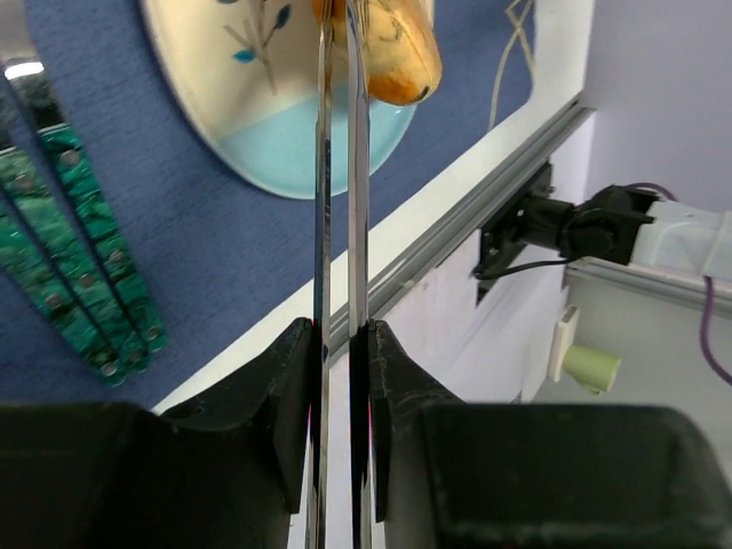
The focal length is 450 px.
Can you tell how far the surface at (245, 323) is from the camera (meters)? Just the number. 0.280
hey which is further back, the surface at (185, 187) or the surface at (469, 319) surface at (469, 319)
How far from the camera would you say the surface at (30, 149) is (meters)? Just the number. 0.164
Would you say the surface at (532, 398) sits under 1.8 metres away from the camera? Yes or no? Yes
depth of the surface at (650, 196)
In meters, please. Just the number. 0.490
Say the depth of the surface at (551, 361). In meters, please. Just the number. 1.025
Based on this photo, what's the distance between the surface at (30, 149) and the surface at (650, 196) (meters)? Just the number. 0.553
